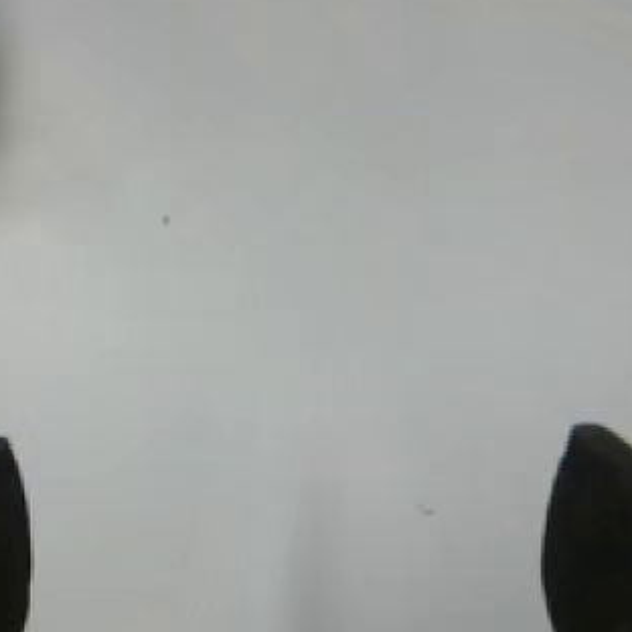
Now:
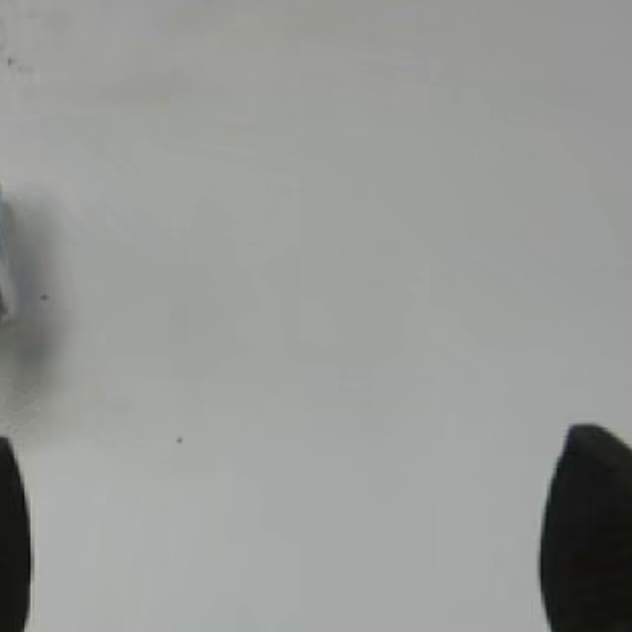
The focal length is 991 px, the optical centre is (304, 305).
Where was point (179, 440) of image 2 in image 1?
[158, 217]
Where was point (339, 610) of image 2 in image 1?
[355, 428]
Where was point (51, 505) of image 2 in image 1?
[9, 300]
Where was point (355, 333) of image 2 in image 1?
[381, 65]
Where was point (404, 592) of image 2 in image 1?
[431, 407]
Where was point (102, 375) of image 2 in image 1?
[55, 128]
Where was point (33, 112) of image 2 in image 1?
out of view
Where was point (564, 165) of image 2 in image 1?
out of view
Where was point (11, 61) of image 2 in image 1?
out of view
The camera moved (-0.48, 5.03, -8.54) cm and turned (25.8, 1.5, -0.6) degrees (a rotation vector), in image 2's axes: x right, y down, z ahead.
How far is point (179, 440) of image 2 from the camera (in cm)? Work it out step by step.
Same point in image 1: (158, 217)
Lens distortion: small
Corrected for the turn = (158, 217) rotated by (-25.8, -1.5, 0.6) degrees = (119, 679)
Disparity in y = 679 - 440 = 239 px
Pixels from centre = 679 - 305 = 374 px
Depth = (focal length · move down - pixels from centre · move ahead) / disparity = (991 · 5.03 - 374 · (-8.54)) / 239 = (4984.73 - (-3193.96)) / 239 = 8178.69 / 239 = 34.2 cm
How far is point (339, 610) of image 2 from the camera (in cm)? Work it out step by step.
Same point in image 1: (355, 428)
Lens distortion: small
Corrected for the turn = (355, 428) rotated by (-25.8, -1.5, 0.6) degrees = (331, 946)
Disparity in y = 946 - 610 = 336 px
Pixels from centre = 946 - 305 = 641 px
Depth = (focal length · move down - pixels from centre · move ahead) / disparity = (991 · 5.03 - 641 · (-8.54)) / 336 = (4984.73 - (-5474.14)) / 336 = 10458.87 / 336 = 31.1 cm
